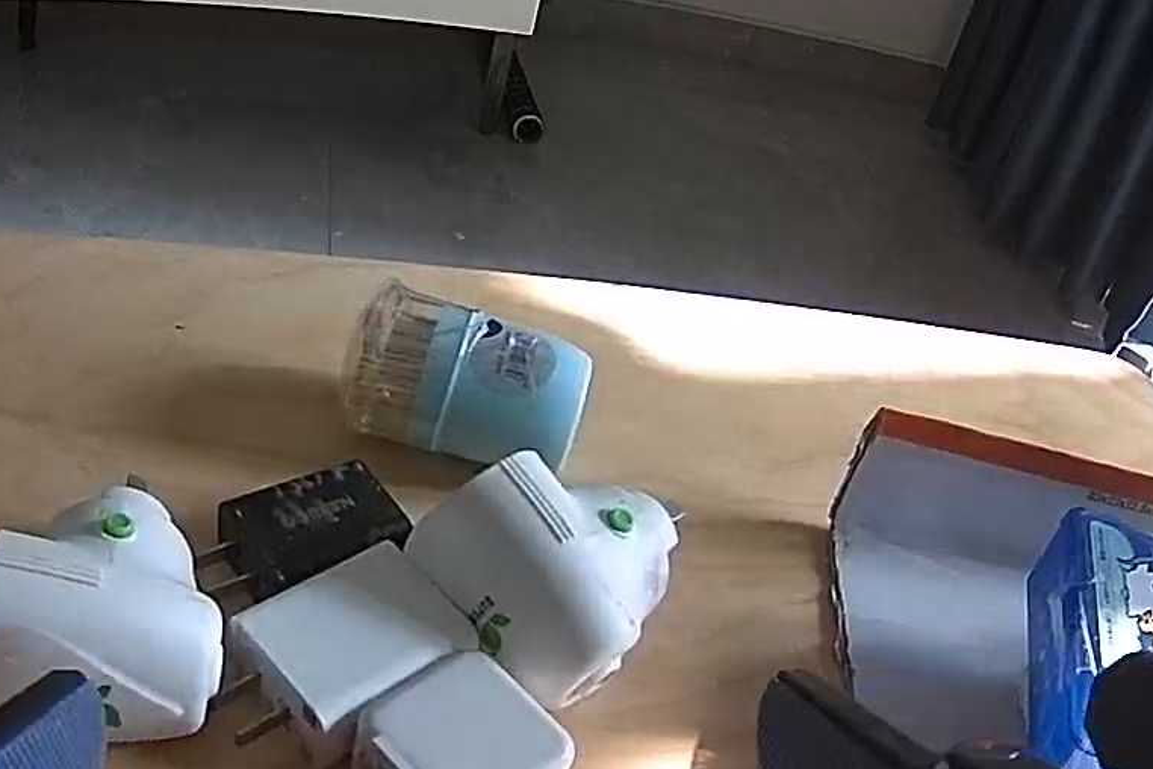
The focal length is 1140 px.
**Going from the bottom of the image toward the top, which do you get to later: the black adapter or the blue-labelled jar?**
The blue-labelled jar

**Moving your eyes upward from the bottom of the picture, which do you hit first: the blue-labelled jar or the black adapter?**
The black adapter

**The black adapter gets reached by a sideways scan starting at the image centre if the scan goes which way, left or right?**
Left

